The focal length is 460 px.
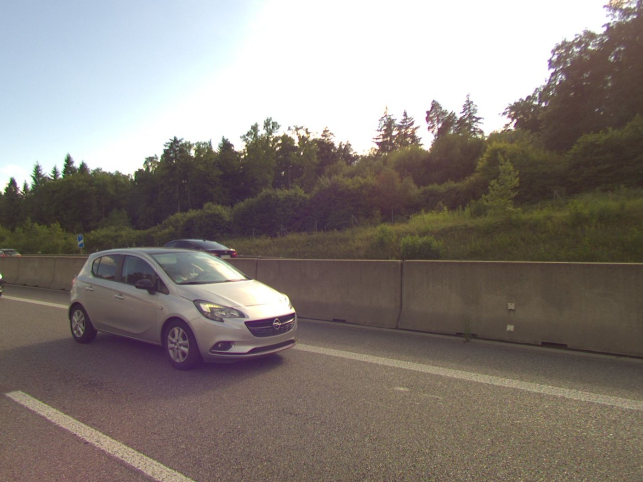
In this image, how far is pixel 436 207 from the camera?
4053 centimetres

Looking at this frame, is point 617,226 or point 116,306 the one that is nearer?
point 116,306

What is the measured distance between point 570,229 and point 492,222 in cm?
438

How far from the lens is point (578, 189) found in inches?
1429

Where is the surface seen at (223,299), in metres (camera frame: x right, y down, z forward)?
(-1.20, 0.70, 5.49)

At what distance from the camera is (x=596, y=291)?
6.68m

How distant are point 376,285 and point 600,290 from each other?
332cm

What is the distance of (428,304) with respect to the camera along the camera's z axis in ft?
26.2

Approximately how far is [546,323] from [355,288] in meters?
3.14

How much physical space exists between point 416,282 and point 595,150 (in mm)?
33114

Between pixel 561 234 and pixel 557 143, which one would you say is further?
pixel 557 143

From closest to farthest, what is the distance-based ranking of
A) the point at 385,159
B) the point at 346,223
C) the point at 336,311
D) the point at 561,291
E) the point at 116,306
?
the point at 116,306 → the point at 561,291 → the point at 336,311 → the point at 346,223 → the point at 385,159

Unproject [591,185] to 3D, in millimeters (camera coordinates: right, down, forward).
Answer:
(19242, -3879, 35531)

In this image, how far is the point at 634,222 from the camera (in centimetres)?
2644

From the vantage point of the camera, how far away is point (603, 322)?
6.59 m

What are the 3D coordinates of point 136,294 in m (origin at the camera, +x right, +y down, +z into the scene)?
(-2.46, 0.69, 5.85)

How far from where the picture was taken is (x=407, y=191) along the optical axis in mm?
42366

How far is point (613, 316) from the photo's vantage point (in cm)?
655

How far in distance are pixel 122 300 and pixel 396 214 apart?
38913mm

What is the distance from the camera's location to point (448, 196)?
4040 centimetres

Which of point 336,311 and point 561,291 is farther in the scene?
point 336,311

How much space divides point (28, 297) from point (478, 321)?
1334 centimetres

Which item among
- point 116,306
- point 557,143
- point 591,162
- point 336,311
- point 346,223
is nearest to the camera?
point 116,306
